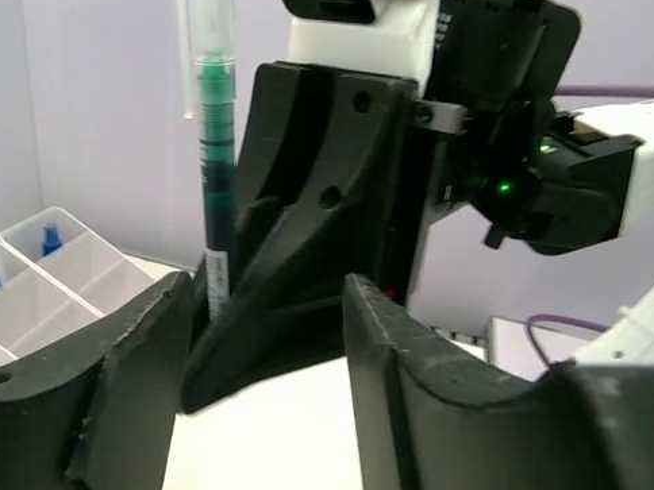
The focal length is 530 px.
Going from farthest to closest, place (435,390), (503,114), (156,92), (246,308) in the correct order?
(156,92)
(503,114)
(246,308)
(435,390)

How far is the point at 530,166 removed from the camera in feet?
0.865

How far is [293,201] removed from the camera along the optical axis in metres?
0.198

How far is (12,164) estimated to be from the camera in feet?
2.549

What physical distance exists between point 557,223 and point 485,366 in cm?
20.9

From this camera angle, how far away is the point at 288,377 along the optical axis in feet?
2.041

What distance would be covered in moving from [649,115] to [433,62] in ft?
0.492

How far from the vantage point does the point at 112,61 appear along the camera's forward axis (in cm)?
72.3

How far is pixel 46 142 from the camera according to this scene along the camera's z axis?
809 millimetres

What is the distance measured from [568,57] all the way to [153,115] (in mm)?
621

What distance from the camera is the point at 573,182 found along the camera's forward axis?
266 mm

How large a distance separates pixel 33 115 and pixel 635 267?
2.920ft

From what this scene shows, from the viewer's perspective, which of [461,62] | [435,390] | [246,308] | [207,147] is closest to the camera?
[435,390]

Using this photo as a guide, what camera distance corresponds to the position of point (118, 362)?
89mm

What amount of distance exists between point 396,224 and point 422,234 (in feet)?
0.041

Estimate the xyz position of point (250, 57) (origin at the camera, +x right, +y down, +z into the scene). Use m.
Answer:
(-0.100, -0.246, 0.679)

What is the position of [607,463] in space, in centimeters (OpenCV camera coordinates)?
(1.7, 1.4, 3.5)

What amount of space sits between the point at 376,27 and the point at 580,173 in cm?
13.9

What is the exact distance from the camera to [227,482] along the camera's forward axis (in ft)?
1.613

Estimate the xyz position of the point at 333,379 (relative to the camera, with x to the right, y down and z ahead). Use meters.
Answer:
(0.006, 0.157, 0.629)

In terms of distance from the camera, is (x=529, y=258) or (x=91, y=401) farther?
(x=529, y=258)

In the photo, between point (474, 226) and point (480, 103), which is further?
point (474, 226)

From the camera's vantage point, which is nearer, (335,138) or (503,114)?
(335,138)
